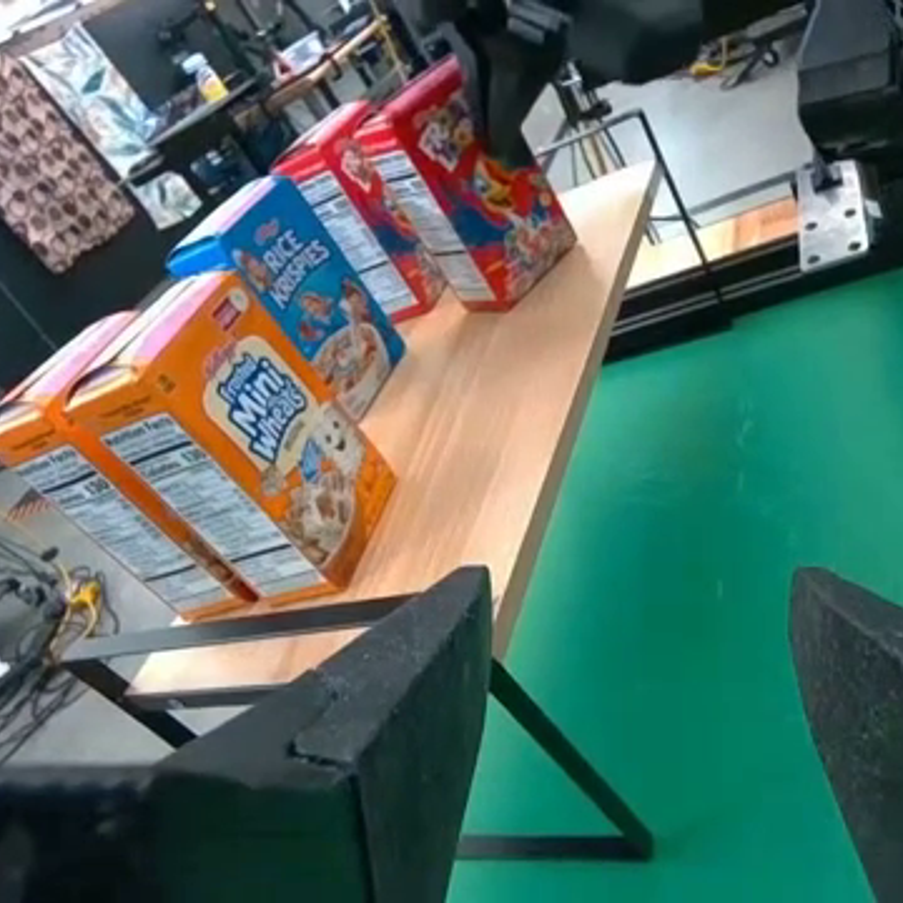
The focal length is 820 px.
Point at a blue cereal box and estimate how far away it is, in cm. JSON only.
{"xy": [264, 239], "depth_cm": 42.0}
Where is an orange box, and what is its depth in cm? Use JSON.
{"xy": [201, 400], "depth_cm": 29.4}
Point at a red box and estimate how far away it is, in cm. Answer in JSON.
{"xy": [480, 209], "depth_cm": 45.2}
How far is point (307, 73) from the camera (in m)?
3.769
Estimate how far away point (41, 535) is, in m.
3.315
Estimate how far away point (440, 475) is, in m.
0.375
